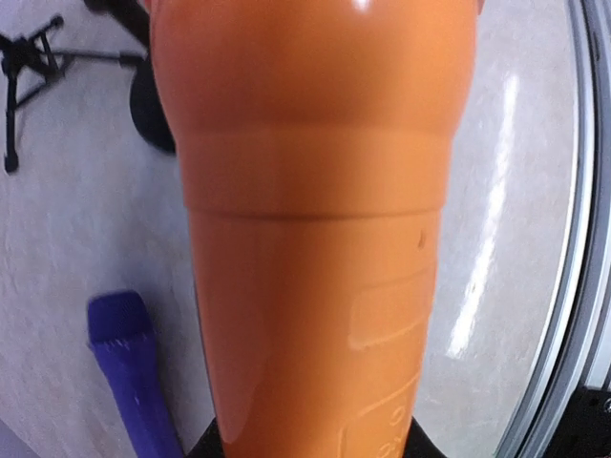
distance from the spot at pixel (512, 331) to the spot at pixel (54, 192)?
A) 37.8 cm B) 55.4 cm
A
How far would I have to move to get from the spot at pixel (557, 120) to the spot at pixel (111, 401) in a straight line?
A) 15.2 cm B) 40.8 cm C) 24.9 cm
B
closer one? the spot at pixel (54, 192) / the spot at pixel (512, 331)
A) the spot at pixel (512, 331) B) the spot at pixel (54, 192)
A
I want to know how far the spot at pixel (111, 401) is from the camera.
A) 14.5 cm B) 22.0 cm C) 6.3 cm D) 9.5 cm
B
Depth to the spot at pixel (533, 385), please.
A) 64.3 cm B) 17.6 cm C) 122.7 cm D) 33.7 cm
B
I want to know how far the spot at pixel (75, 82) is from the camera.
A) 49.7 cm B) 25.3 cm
B
